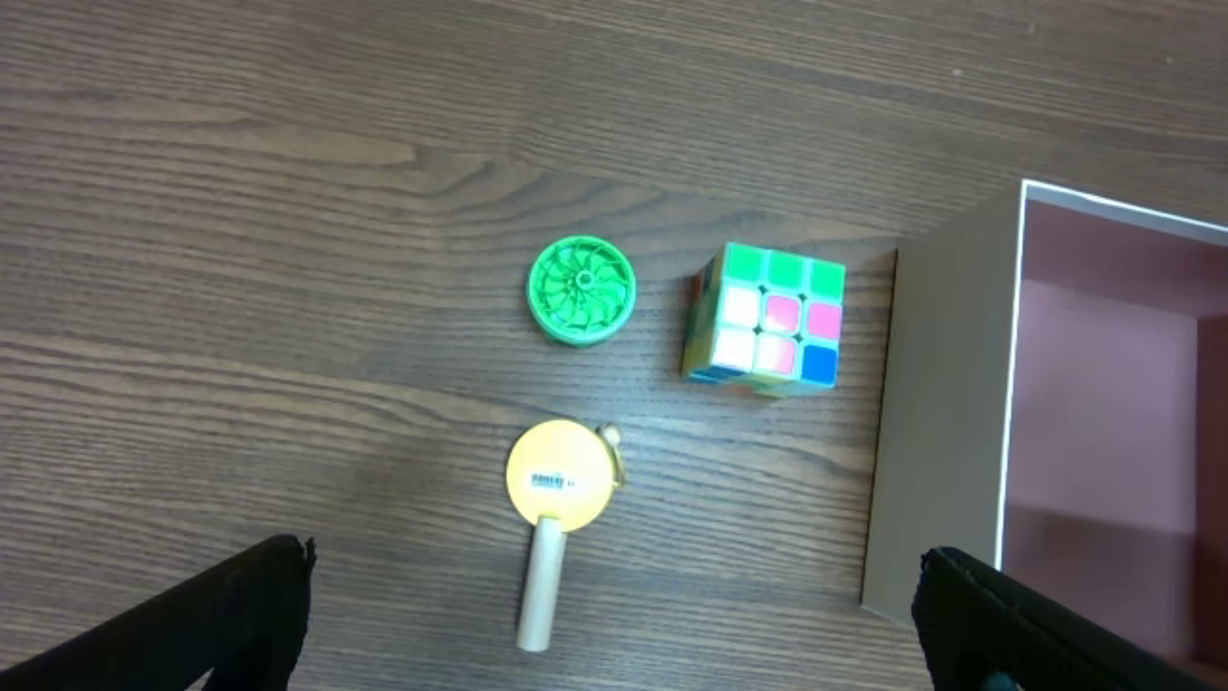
- I'm about to grab the green round disc at (x=582, y=277). How wide is it? Answer in cm.
- approx. 5.1 cm
- Checking: how far is the green round disc at (x=582, y=277) from my camera right now? Answer in cm.
- approx. 29.5 cm
- Compare the colour puzzle cube at (x=764, y=294) with the box at (x=1050, y=471): which one is closer to the camera?
- the colour puzzle cube
